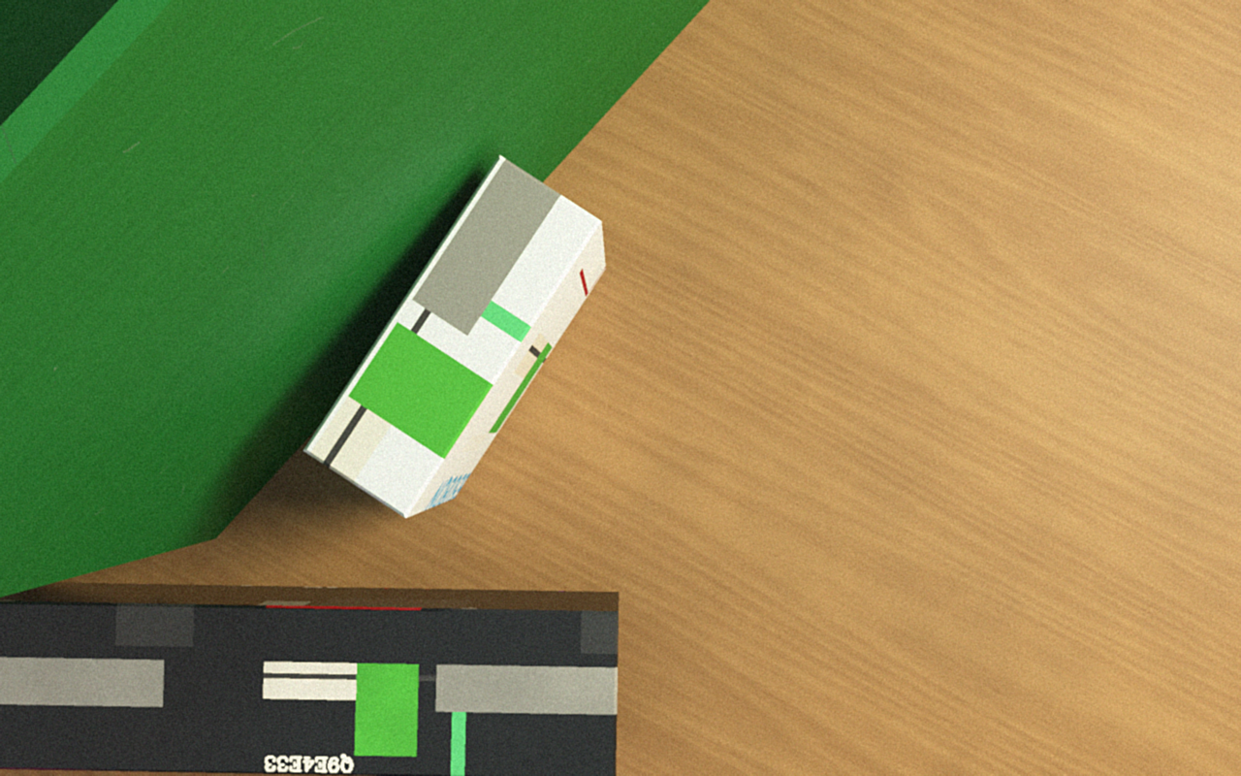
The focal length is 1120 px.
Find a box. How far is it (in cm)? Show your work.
Position in the image: (463, 343)
Opposite edges: (366, 492), (563, 196)
Apparent size = sqrt((563 - 366)**2 + (492 - 196)**2) = 356 px
Actual size ~ 8.3 cm
Distance = focal length * actual size / apparent size = 1120 * 8.3 / 356 = 26.1 cm
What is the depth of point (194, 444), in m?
0.252
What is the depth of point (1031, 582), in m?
0.341
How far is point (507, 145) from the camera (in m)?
0.281
